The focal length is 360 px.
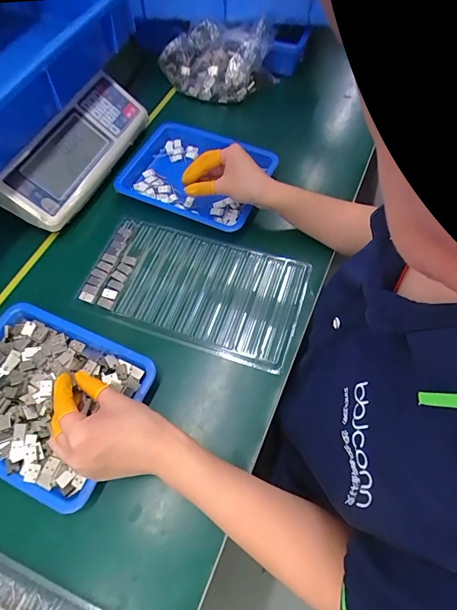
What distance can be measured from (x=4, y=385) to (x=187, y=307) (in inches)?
9.24

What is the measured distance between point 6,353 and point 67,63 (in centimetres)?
37.2

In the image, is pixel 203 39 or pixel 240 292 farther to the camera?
pixel 203 39

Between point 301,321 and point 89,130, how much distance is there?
42.8cm

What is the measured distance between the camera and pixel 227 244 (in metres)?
0.52

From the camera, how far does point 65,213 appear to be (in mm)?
520

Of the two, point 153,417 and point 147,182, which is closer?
point 153,417

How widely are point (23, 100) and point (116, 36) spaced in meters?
0.20

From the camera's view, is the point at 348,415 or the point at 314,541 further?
the point at 314,541

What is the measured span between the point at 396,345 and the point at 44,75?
48.8 centimetres

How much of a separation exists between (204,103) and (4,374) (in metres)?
0.55

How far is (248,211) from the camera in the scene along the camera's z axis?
0.52 meters

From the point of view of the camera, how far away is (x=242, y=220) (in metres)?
0.52

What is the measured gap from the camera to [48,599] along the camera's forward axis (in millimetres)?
333

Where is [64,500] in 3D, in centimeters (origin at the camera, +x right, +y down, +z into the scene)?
(-16.5, 19.6, 35.7)

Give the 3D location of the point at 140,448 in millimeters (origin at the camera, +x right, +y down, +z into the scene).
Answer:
(-76, 125, 309)

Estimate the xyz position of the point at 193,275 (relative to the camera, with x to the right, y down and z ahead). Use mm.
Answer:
(-49, -42, 499)

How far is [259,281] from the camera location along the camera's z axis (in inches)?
19.38

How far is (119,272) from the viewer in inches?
19.62

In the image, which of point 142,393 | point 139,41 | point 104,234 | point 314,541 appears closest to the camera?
point 314,541

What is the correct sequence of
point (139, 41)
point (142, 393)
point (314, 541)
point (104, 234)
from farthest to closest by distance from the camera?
point (139, 41) > point (104, 234) > point (142, 393) > point (314, 541)

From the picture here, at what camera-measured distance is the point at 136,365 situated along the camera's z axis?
0.42 metres

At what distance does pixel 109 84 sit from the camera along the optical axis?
1.942ft
